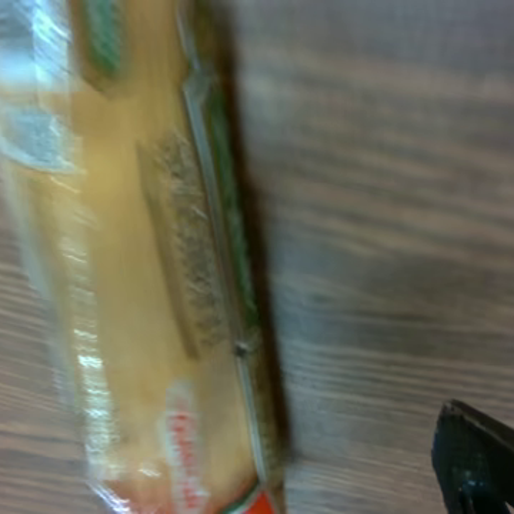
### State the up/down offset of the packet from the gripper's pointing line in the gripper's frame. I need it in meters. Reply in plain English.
In end-effector coordinates, the vertical delta from the gripper's pointing axis to the packet is 0.063 m up.

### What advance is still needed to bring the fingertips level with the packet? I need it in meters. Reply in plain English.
The along-axis distance from the fingertips to the packet works out to 0.037 m.

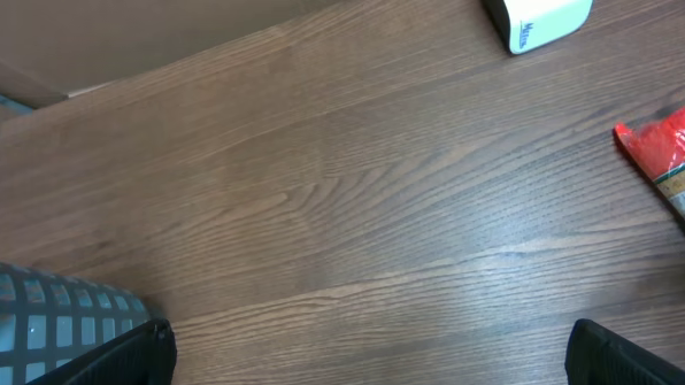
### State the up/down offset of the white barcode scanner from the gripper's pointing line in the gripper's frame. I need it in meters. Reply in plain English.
In end-effector coordinates, the vertical delta from the gripper's pointing axis to the white barcode scanner is 0.076 m up.

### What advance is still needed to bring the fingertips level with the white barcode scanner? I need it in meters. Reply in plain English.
The along-axis distance from the fingertips to the white barcode scanner works out to 0.366 m.

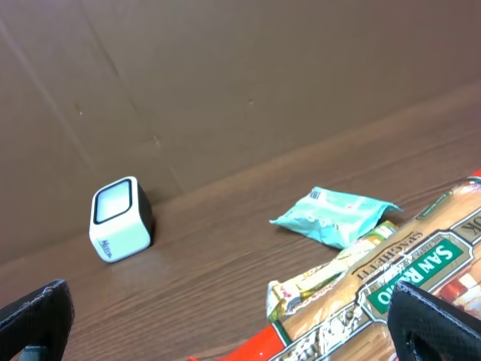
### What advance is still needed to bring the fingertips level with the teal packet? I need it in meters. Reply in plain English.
The along-axis distance from the fingertips to the teal packet works out to 0.250 m.

